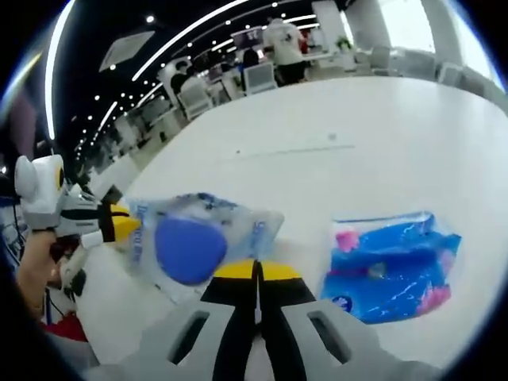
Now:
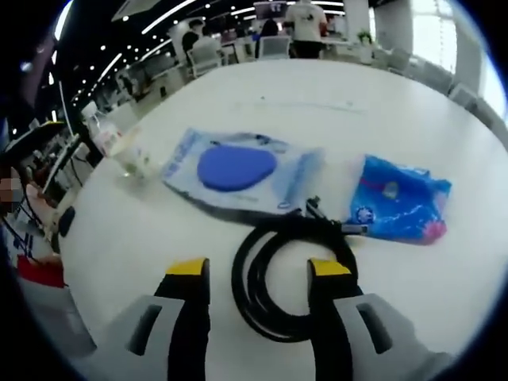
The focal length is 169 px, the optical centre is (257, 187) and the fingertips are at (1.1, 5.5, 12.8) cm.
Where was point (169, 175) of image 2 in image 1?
[137, 258]
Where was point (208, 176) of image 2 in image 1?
[167, 263]
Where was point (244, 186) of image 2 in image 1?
[201, 278]
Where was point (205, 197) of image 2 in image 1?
[173, 291]
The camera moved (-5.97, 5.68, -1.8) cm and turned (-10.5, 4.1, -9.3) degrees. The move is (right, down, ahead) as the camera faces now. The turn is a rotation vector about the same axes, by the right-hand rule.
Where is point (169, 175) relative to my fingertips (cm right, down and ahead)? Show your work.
Same point in image 1: (137, 258)
Lens distortion: too large to triangulate
Depth by eye ≈ 22.5 cm
Right of the camera ≈ -13.0 cm
Down from the camera ≈ -1.8 cm
From the fingertips = (right, down, depth) - fingertips = (-13.0, -1.8, 22.5) - (1.1, 5.5, 12.8) = (-14.1, -7.3, 9.7) cm
Between the fingers? no
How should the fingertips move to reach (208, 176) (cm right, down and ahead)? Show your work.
Same point in image 1: (167, 263)
Lens distortion: too large to triangulate
Depth by eye ≈ 20.1 cm
Right of the camera ≈ -6.0 cm
Down from the camera ≈ -1.3 cm
From the fingertips = (right, down, depth) - fingertips = (-6.0, -1.3, 20.1) - (1.1, 5.5, 12.8) = (-7.1, -6.8, 7.3) cm
Between the fingers? no
